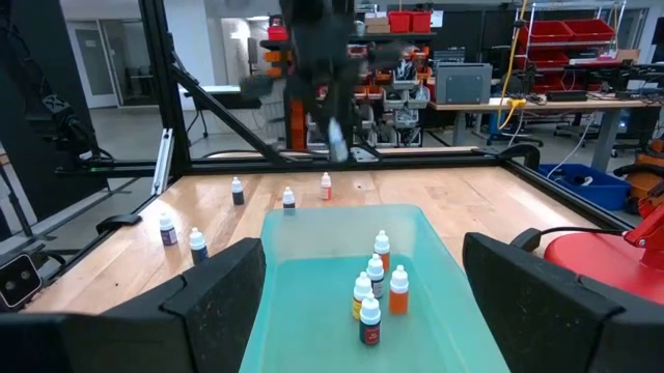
**the spot where the bottle at (399, 276) is: what camera-relative move (left/right, up/down, forward/back) gets the white cap at (197, 241) there?
A. right: 22.7 cm, down: 2.0 cm, back: 8.1 cm
B. left: 22.7 cm, down: 2.0 cm, back: 8.1 cm**
A

**Keeping the bottle where it is, which way must the red-based desk lamp be moved to reach it, right or left?
A. left
B. right**
A

